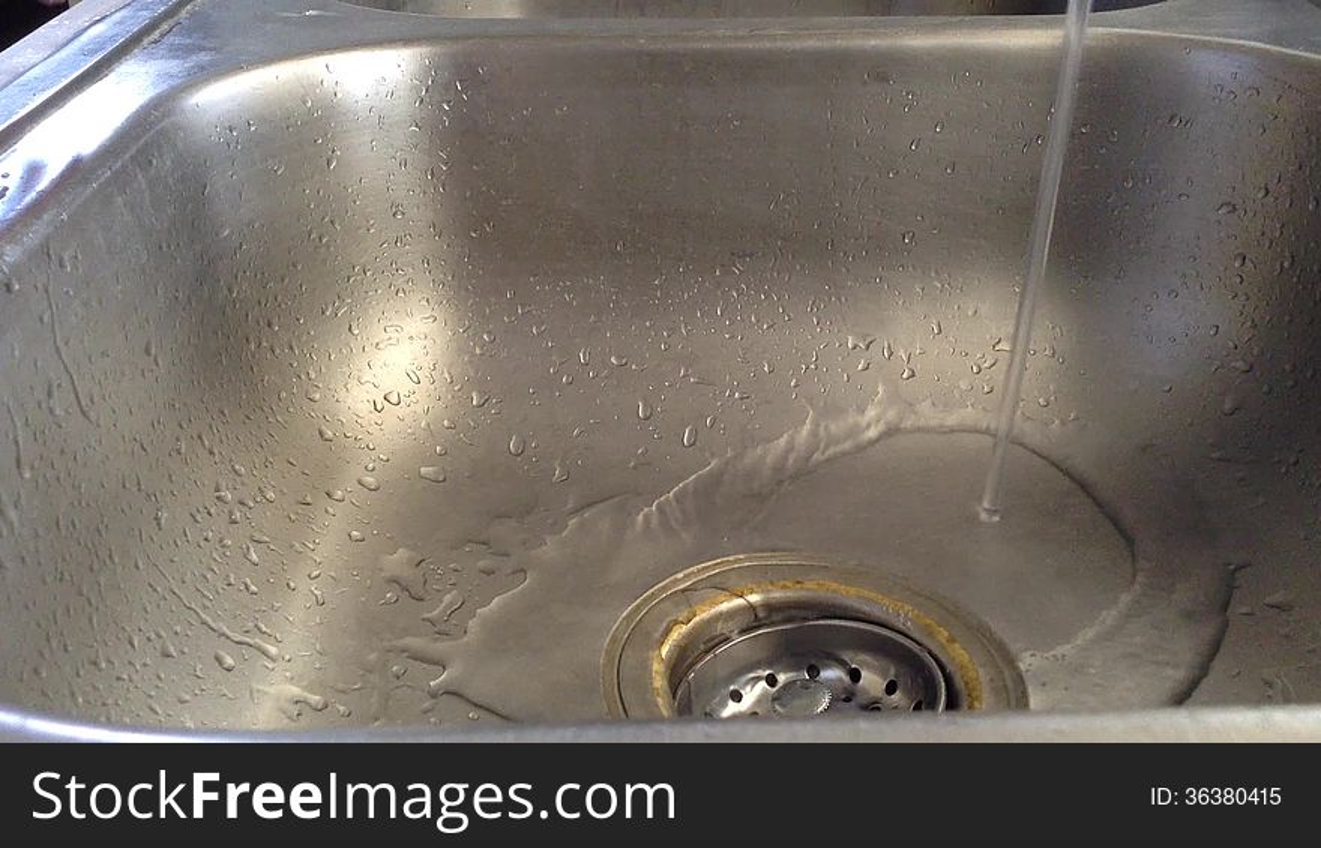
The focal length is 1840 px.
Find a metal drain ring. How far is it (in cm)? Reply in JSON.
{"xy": [797, 611], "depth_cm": 51.4}
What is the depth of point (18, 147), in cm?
45.6
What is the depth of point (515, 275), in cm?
56.6
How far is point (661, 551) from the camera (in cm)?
52.6
